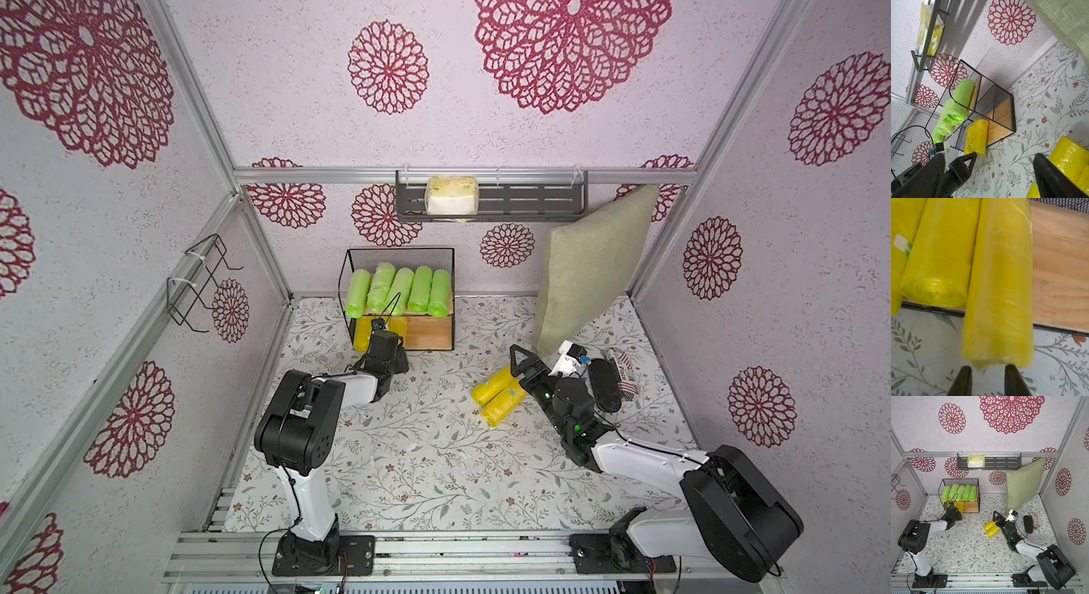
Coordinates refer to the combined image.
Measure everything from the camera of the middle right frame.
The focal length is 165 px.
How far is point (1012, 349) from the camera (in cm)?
9.3
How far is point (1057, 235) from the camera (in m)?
0.193
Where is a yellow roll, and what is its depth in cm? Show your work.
Position in the image: (999, 276)
Edges: (970, 277), (1032, 277)
Apparent size = 1032 - 970 = 62 px
Real size ≈ 4.3 cm
Distance from the camera = focal length · real size / apparent size = 165 · 4.3 / 62 = 11.4 cm
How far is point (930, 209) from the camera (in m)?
0.125
